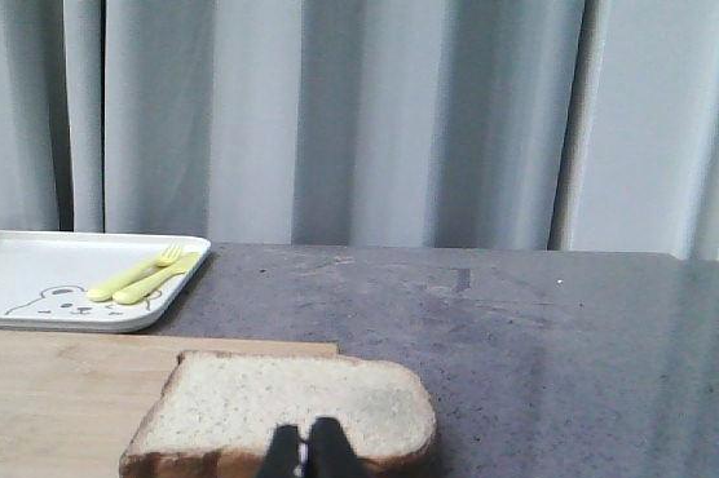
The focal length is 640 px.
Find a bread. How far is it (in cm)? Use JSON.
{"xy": [206, 433], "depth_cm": 28.9}
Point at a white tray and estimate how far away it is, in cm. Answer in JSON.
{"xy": [25, 278], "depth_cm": 59.8}
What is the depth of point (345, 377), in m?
0.342
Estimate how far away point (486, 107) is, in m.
0.727
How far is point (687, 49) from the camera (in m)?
0.653
